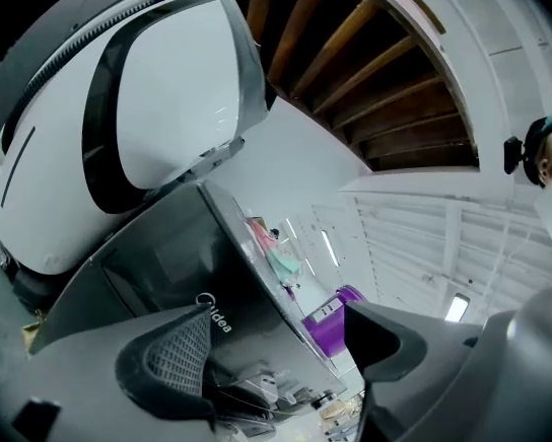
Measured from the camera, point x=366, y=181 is 178.1 cm away.
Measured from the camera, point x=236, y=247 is 12.5 cm away.
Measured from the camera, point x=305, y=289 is 592.4 cm away.
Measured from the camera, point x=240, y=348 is 12.6 cm away.
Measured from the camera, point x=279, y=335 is 13.6 cm away.
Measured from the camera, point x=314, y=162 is 156.4 cm away.
